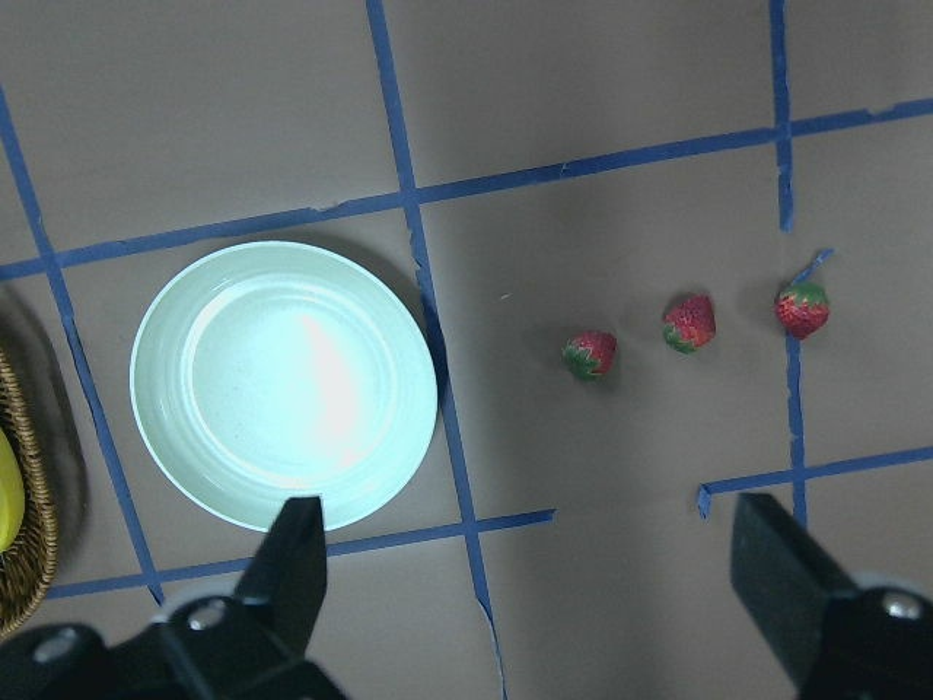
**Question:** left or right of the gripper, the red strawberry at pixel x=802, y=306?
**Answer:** It's right for the red strawberry at pixel x=802, y=306.

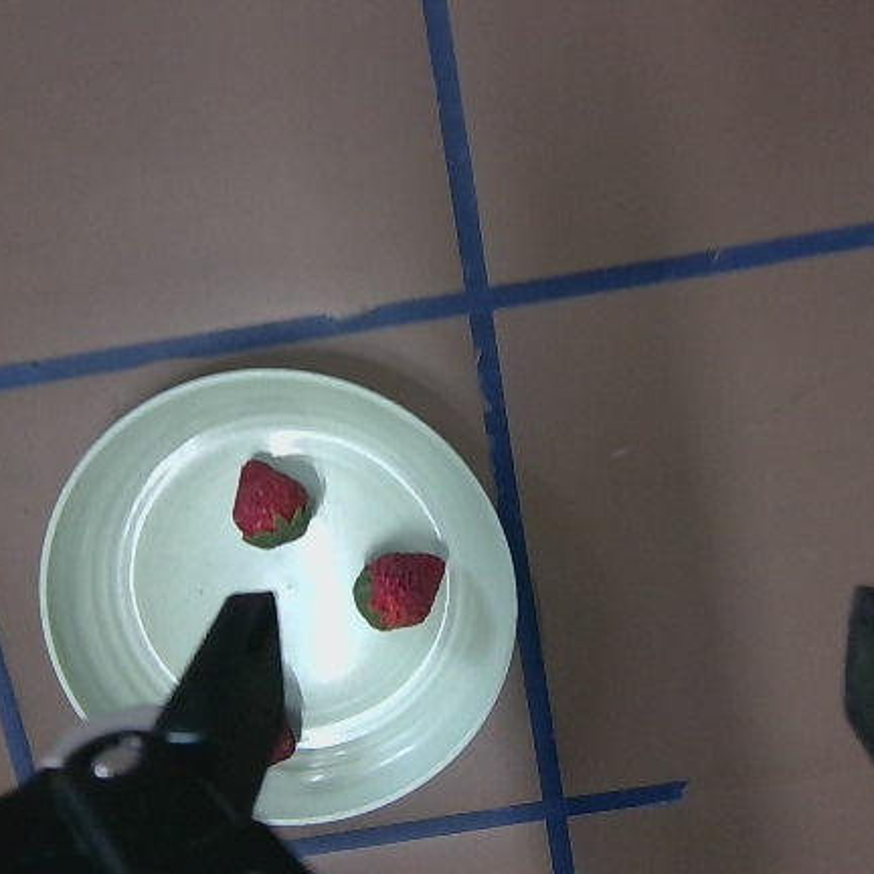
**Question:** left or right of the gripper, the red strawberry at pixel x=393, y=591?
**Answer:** It's left for the red strawberry at pixel x=393, y=591.

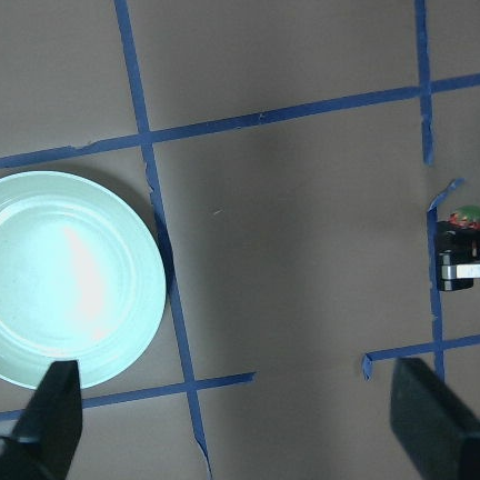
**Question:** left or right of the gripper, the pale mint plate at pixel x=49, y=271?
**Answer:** It's left for the pale mint plate at pixel x=49, y=271.

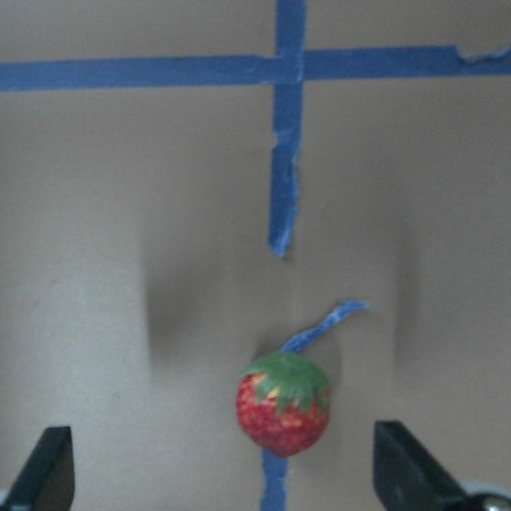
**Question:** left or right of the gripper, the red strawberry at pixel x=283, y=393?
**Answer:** It's right for the red strawberry at pixel x=283, y=393.

